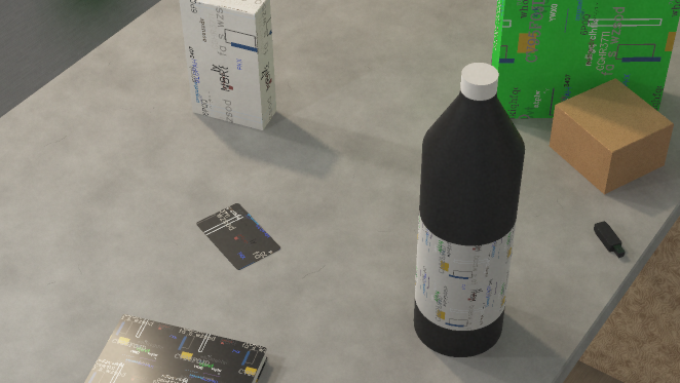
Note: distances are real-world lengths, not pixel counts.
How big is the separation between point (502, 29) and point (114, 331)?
0.531 m

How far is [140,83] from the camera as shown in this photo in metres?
1.496

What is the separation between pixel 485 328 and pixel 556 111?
316mm

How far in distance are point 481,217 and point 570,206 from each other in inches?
12.15

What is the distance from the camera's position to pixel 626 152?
131.8 centimetres

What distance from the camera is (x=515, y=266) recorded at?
4.167 feet

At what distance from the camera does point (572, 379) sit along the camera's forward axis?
88.82 inches

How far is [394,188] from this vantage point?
1357 mm

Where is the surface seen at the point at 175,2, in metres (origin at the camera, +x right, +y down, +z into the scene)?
(-0.216, -0.247, 1.619)

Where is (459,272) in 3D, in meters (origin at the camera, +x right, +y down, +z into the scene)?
(0.107, 0.073, 1.102)

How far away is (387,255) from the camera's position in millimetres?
1283

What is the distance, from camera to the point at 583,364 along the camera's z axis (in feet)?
7.486

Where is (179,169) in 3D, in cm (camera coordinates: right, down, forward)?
(-18.0, -2.4, 138.2)

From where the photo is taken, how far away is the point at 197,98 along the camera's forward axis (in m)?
1.435

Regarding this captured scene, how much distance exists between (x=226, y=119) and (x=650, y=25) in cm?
49.2

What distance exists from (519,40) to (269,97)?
0.956 ft

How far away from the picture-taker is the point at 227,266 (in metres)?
1.274
